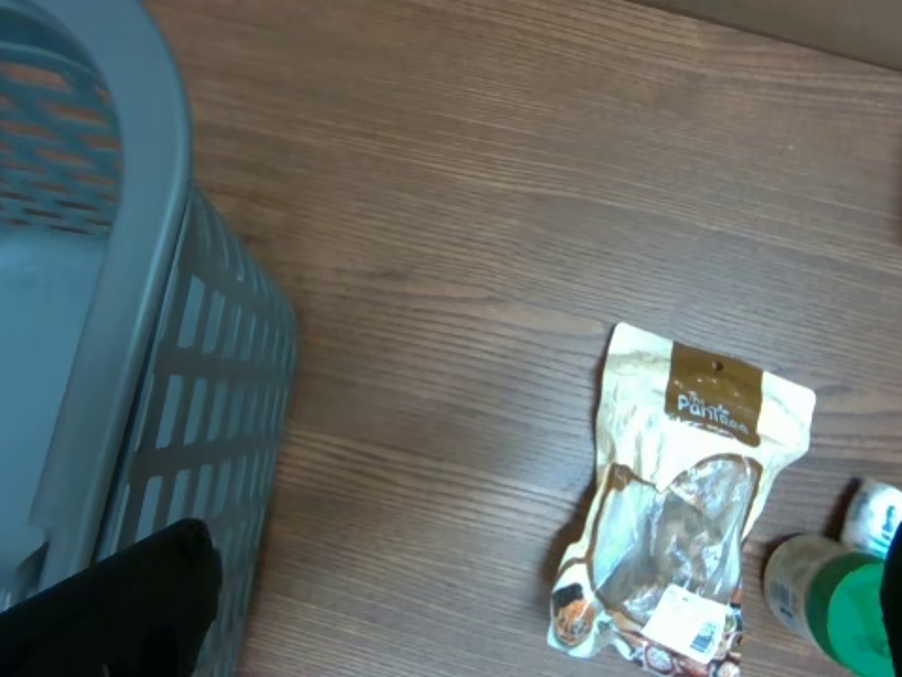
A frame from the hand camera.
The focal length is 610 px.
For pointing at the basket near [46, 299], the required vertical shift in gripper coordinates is down.
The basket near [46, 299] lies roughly 0.447 metres from the fingertips.
